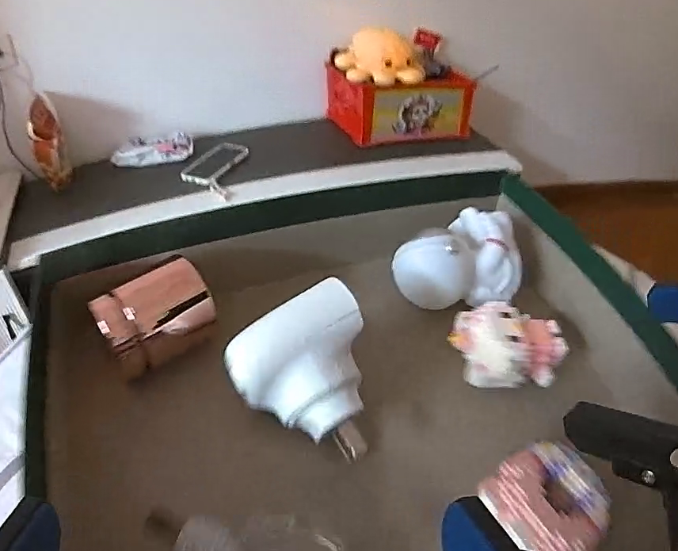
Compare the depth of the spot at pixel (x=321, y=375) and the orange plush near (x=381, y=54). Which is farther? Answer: orange plush near (x=381, y=54)
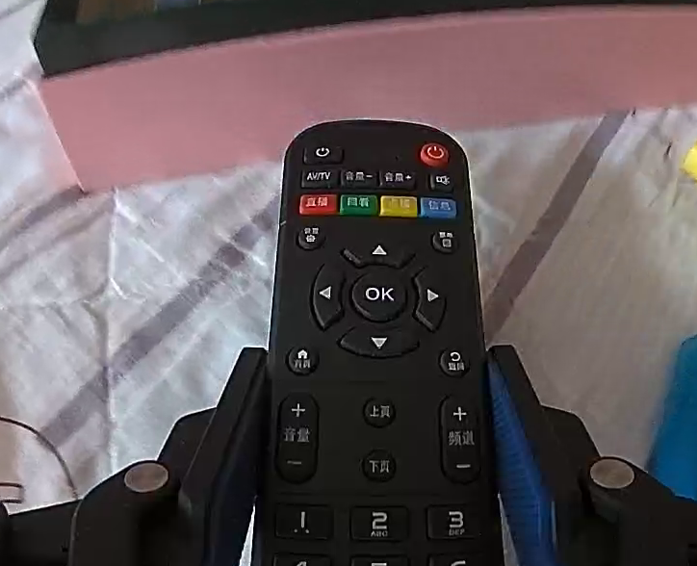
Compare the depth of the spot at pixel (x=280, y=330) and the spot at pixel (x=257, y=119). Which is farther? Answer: spot at pixel (x=257, y=119)
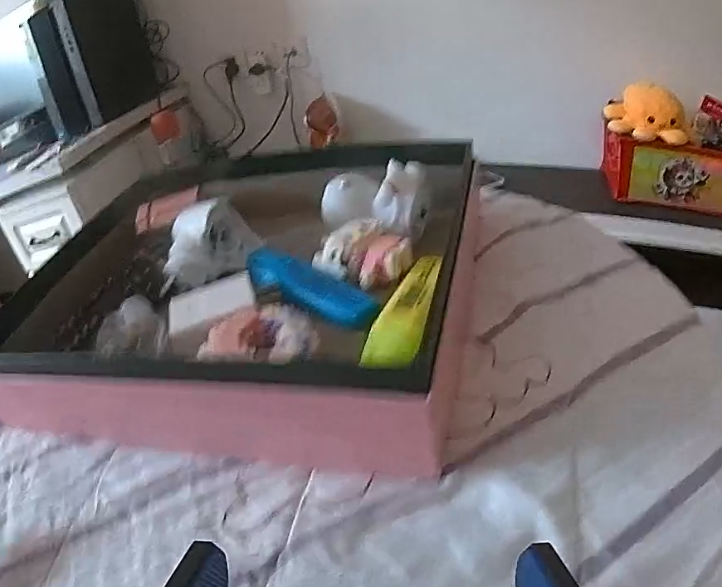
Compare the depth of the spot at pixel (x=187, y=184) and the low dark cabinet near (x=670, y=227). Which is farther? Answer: low dark cabinet near (x=670, y=227)
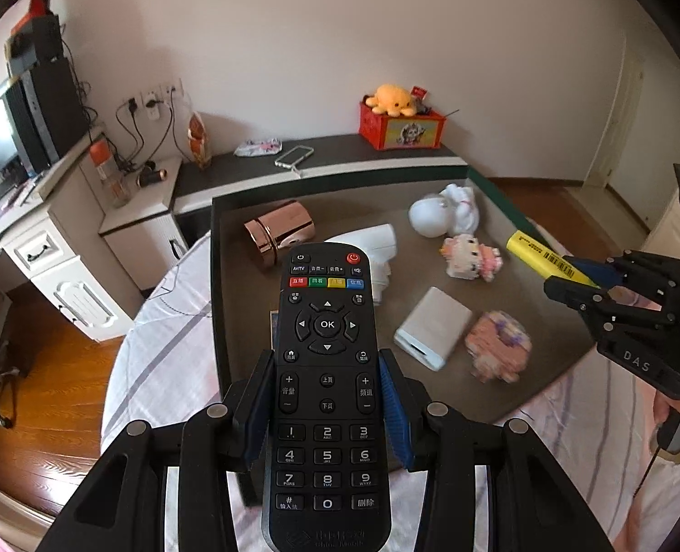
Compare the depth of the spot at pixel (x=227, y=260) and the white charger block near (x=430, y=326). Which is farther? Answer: spot at pixel (x=227, y=260)
